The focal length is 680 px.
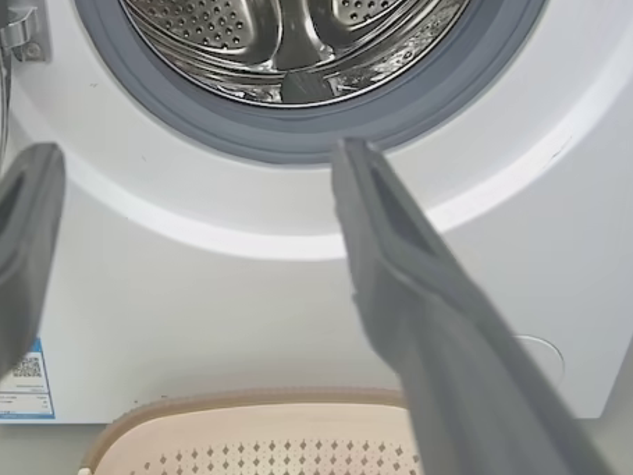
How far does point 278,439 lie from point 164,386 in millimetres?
125

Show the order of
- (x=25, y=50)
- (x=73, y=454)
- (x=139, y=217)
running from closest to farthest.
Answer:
(x=25, y=50)
(x=139, y=217)
(x=73, y=454)

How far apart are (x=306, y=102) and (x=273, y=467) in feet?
1.00

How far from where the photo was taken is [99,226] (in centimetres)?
54.1

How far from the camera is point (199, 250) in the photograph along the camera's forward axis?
563 mm

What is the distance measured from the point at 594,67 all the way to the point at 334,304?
0.28 meters

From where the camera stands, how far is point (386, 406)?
585mm

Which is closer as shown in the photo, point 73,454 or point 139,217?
point 139,217

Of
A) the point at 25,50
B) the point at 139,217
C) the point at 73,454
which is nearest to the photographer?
the point at 25,50

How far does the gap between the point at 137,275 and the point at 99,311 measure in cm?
5.4

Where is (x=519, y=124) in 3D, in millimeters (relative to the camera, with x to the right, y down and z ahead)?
(155, -88, 549)

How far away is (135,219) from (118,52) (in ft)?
0.45

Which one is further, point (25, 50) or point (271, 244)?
point (271, 244)

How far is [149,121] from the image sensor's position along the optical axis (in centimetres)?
51.2

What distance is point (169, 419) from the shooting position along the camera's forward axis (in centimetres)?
55.7

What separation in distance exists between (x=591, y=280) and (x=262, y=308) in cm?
28.0

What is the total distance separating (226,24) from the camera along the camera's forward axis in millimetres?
798

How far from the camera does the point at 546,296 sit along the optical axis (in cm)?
63.6

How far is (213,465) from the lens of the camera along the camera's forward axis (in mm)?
594

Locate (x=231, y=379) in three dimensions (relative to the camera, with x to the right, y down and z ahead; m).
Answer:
(-0.080, 0.129, 0.654)

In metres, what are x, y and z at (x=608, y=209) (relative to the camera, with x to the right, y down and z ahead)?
(0.230, -0.025, 0.586)

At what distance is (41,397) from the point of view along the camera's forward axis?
0.65 metres

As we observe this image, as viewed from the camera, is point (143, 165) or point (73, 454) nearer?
point (143, 165)
